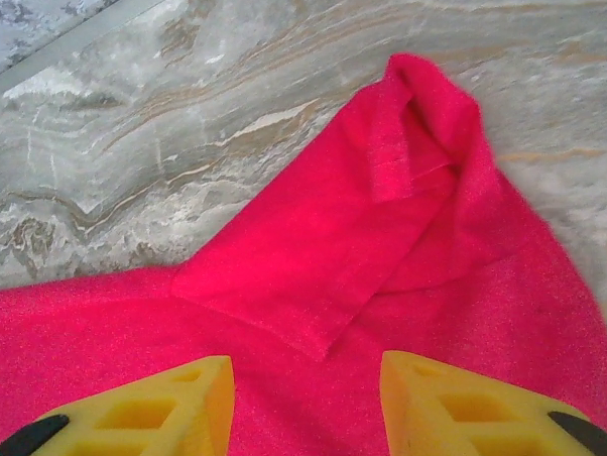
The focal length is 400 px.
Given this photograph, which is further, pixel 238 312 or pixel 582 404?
pixel 238 312

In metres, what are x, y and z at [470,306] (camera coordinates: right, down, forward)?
(0.080, 0.037, 0.188)

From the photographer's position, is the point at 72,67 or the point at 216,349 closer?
the point at 216,349

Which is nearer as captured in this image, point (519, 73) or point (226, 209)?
point (519, 73)

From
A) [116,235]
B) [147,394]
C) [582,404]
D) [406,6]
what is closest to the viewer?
[147,394]

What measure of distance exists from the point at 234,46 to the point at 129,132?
0.10 m

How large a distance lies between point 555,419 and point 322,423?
0.17 m

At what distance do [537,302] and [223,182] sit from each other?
185mm

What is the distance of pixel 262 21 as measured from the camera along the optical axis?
238 millimetres

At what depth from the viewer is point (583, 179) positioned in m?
0.18

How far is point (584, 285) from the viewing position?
0.17m

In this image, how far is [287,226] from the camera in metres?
0.22

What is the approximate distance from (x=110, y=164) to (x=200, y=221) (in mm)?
90

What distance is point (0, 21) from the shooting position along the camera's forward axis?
0.979ft

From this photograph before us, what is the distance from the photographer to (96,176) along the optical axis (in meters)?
0.29

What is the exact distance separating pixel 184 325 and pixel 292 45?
18.7cm

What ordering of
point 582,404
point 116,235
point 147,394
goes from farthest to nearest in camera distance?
point 116,235
point 582,404
point 147,394

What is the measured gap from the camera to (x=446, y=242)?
19.5 centimetres

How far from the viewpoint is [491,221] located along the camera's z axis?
0.603ft

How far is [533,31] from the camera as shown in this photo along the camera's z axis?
18.5 cm

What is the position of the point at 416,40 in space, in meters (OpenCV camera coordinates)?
(0.060, -0.098, 0.205)

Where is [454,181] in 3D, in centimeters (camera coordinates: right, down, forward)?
(7.4, -2.3, 19.2)

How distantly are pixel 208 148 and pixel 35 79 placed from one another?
0.18 m
